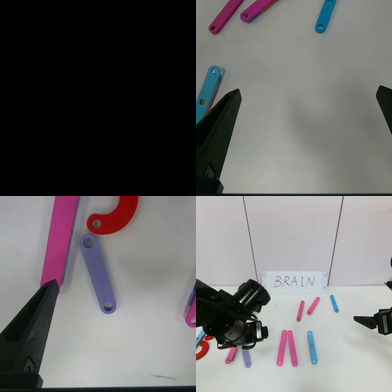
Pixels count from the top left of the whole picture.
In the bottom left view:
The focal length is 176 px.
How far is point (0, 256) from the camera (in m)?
0.181
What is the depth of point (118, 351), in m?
0.220
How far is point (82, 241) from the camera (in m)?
0.175
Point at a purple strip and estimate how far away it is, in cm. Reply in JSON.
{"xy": [97, 273], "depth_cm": 18.5}
